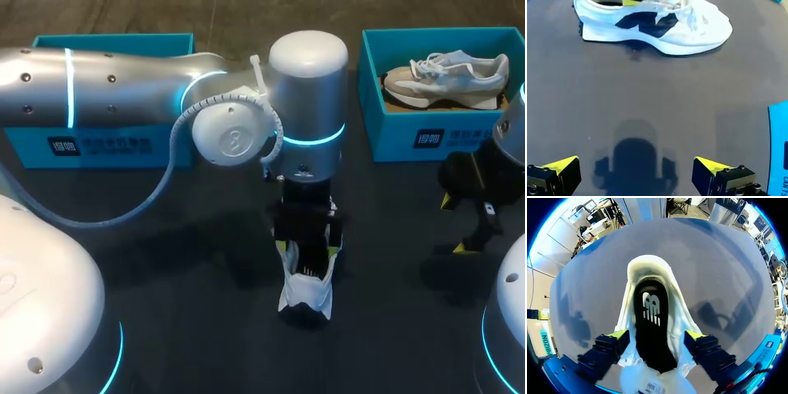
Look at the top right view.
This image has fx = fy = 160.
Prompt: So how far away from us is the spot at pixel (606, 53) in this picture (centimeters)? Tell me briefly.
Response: The distance from the camera to the spot at pixel (606, 53) is 26.8 cm.

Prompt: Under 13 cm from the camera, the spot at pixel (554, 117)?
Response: No

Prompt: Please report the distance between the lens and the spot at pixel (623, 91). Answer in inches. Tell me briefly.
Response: In this image, the depth of the spot at pixel (623, 91) is roughly 10.1 in.

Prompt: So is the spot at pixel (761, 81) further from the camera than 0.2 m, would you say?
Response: Yes

